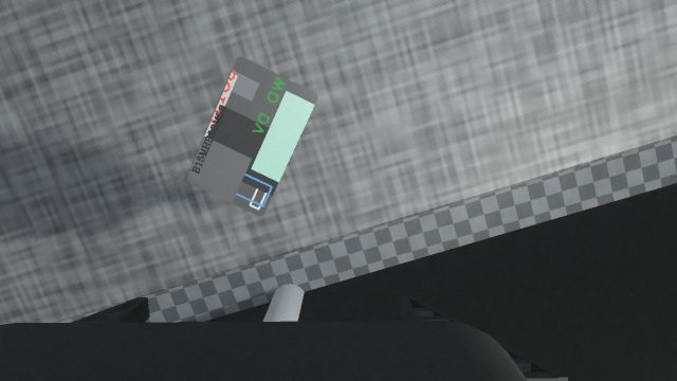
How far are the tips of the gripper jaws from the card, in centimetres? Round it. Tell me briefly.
About 14 cm from the card.

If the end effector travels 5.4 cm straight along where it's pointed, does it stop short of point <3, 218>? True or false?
true

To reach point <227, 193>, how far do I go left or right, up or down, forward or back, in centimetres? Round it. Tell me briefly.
You'd move 5 cm left, 1 cm up and 12 cm forward.

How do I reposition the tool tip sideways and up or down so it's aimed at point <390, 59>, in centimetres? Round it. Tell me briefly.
5 cm right and 10 cm up to line up with point <390, 59>.

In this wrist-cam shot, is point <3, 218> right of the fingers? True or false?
false

